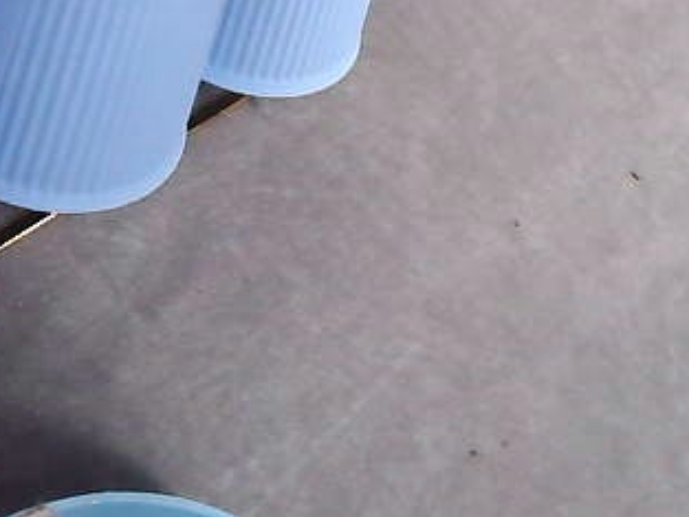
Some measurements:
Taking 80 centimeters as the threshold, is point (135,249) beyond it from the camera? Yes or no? no
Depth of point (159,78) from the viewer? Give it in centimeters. 25.7 centimeters.
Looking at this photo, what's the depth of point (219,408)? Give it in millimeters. Looks like 322 millimeters.
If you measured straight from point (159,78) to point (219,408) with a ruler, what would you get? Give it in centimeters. roughly 11.4 centimeters
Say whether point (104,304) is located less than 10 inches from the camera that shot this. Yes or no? no
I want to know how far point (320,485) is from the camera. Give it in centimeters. Estimated at 32.3 centimeters.
